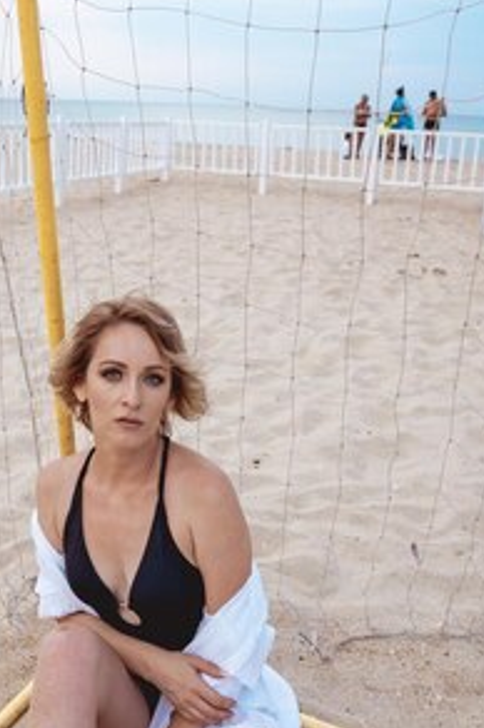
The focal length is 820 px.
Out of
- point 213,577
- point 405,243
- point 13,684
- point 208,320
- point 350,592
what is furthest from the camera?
point 405,243

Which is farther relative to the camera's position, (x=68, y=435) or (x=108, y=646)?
(x=68, y=435)

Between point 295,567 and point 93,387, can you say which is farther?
point 295,567

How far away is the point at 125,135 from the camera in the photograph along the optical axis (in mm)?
11791

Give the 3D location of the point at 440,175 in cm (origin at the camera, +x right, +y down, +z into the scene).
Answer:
(282, -273, 1235)

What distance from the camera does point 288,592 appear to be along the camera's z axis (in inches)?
114

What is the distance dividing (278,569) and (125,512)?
1362 mm

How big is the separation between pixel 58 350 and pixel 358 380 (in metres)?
3.14

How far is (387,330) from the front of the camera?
575 cm

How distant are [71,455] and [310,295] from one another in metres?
4.63

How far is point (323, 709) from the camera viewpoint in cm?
231

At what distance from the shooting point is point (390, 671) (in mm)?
2534

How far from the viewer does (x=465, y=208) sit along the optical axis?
35.3ft

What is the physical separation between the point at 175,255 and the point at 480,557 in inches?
206

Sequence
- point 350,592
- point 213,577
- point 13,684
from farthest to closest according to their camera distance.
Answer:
1. point 350,592
2. point 13,684
3. point 213,577

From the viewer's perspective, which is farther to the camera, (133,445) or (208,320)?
(208,320)

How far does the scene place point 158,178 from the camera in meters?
12.8

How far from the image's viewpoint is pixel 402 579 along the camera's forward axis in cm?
301

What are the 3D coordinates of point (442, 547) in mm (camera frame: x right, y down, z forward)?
(745, 692, 3233)

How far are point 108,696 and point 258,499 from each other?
1.78 meters

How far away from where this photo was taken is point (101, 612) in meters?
1.80

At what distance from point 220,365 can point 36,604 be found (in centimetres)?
248

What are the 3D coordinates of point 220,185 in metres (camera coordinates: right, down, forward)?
(-0.33, -2.59, 11.99)
